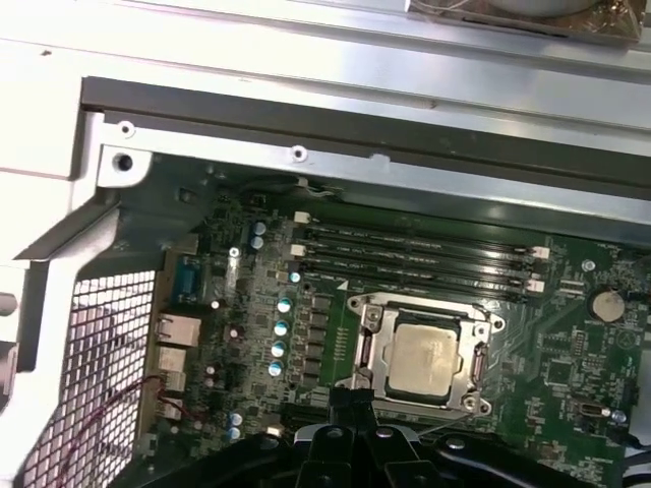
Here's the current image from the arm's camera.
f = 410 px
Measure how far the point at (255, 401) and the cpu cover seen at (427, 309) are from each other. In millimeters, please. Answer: 127 millimeters
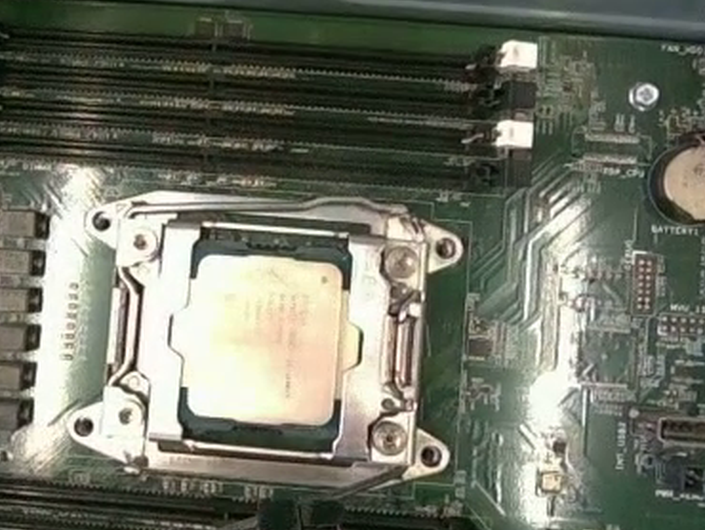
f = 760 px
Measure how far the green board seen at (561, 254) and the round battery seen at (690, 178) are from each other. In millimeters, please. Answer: 39 millimeters
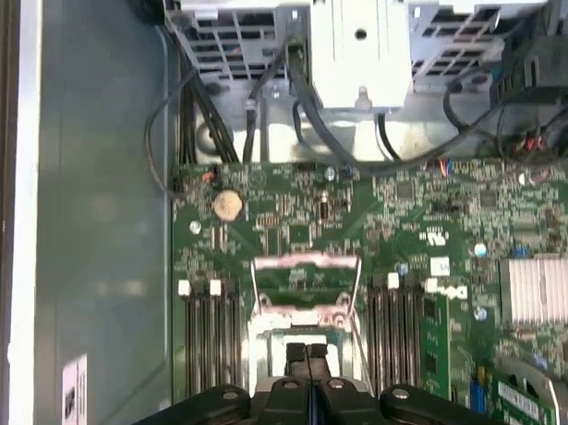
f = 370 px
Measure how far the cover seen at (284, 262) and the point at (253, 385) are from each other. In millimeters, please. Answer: 86 millimeters
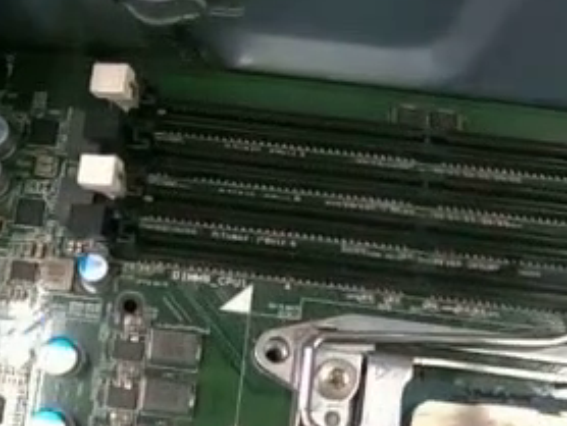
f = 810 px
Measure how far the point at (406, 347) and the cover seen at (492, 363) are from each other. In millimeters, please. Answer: 18 millimeters
